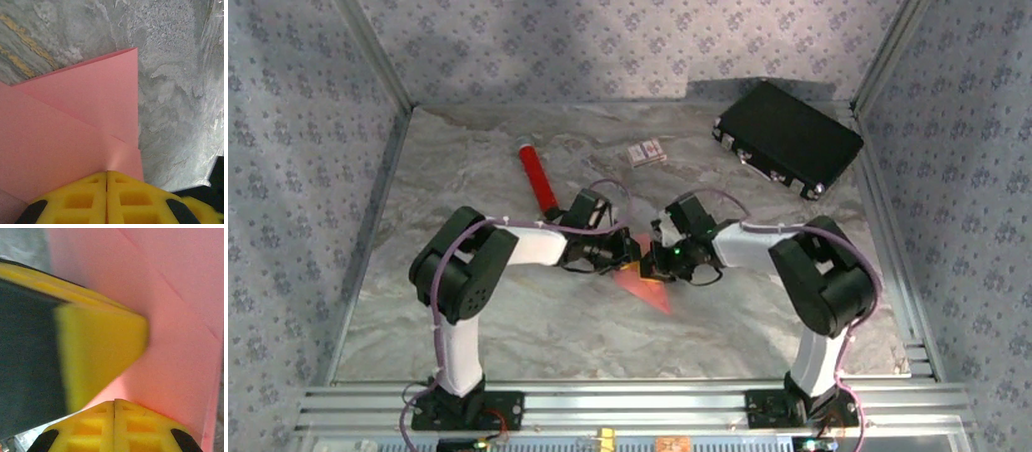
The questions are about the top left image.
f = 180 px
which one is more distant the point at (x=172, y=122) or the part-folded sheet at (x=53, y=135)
I think the point at (x=172, y=122).
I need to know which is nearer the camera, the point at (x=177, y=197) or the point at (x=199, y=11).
It's the point at (x=177, y=197).
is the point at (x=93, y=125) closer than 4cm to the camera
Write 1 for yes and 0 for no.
0
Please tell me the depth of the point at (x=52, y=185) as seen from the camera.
6.8cm, roughly.
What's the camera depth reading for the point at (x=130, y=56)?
The camera is 8.5cm from the point at (x=130, y=56).
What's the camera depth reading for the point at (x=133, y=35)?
Depth: 8.5cm.
